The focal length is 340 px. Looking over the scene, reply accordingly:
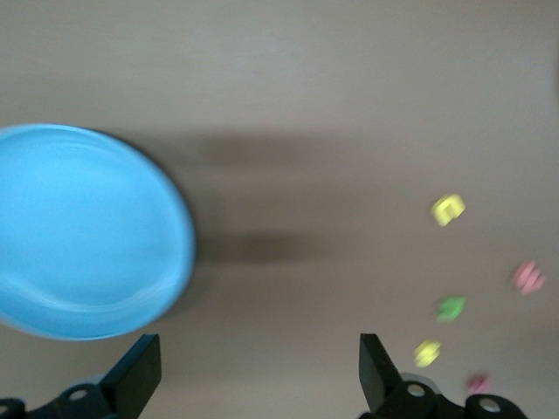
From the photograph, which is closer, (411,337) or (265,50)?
(265,50)

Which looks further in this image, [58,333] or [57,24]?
[58,333]

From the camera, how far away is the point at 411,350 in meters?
0.40

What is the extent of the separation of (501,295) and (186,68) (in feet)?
1.37

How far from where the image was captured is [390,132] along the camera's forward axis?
0.32m

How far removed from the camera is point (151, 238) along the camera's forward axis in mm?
316

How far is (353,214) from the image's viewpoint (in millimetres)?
339

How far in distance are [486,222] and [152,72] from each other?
359 mm

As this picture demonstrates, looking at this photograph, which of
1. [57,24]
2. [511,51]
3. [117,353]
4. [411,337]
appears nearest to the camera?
[57,24]

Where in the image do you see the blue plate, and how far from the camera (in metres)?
[79,231], 0.307 metres

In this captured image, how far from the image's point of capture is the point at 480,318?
0.40 m

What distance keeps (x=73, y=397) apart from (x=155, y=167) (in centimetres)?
22.1

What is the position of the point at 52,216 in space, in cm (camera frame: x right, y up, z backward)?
(-20.6, -0.2, -30.1)

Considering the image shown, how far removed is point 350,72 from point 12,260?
0.35m

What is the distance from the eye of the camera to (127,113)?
287 millimetres

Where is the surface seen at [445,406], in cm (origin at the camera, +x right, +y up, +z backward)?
(4.9, -5.9, -10.2)

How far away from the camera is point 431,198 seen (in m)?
0.34

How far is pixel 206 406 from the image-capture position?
0.39m
